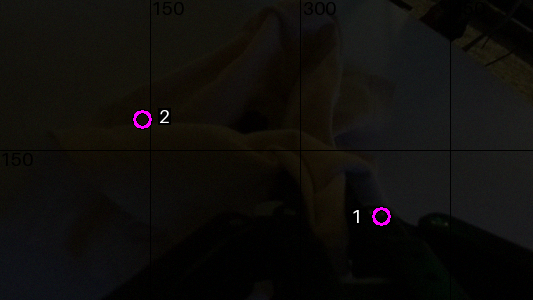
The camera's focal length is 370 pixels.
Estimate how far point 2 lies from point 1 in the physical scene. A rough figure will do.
around 15 cm
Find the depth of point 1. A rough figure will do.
around 13 cm
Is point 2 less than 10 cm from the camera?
no
